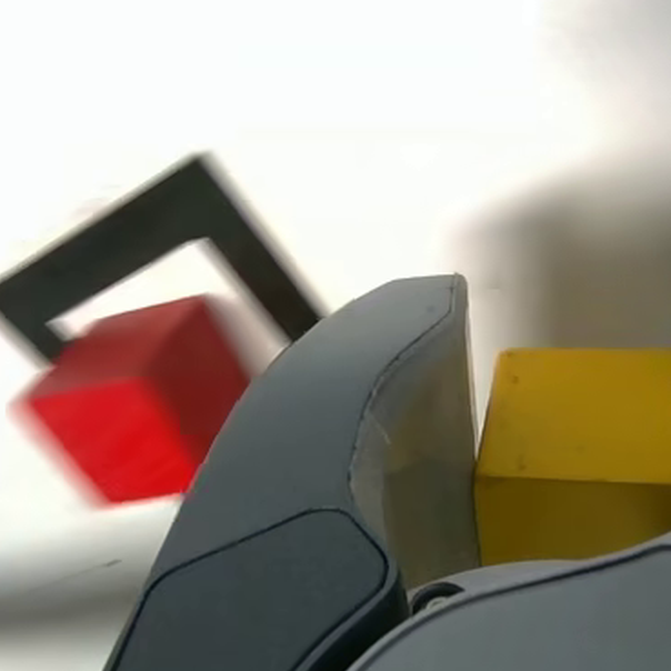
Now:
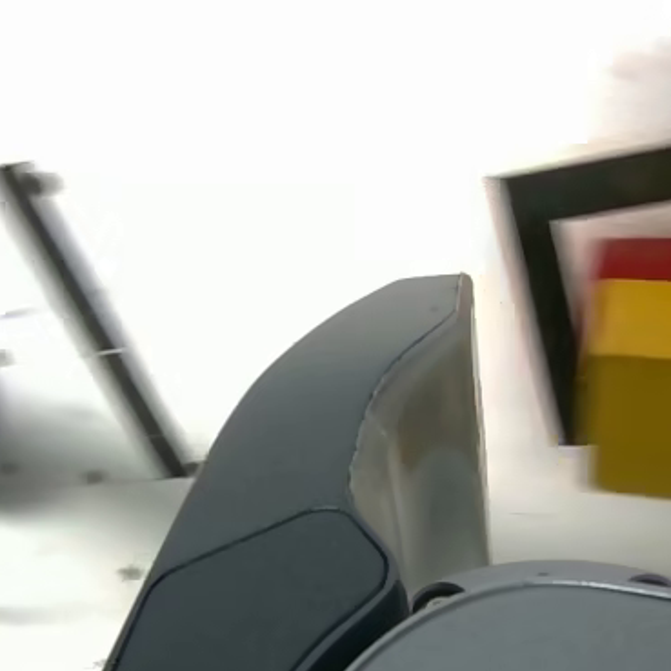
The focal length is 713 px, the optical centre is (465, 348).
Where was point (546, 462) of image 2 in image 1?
hidden
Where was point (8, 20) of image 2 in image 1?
out of view
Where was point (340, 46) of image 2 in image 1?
out of view
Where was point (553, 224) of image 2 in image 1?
[49, 325]
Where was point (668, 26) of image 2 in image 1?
[11, 113]
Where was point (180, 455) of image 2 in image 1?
out of view
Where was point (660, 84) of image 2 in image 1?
[44, 169]
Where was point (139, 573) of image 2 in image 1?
out of view
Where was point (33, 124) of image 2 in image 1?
out of view
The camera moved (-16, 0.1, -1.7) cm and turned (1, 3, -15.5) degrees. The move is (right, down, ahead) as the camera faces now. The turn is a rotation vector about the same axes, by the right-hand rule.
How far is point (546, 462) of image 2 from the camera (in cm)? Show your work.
Match in image 1: hidden, so can't triangulate
Estimated depth ~ 27.7 cm
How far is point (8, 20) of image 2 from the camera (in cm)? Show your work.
Match in image 1: out of view, so can't triangulate
Estimated depth ~ 23.3 cm
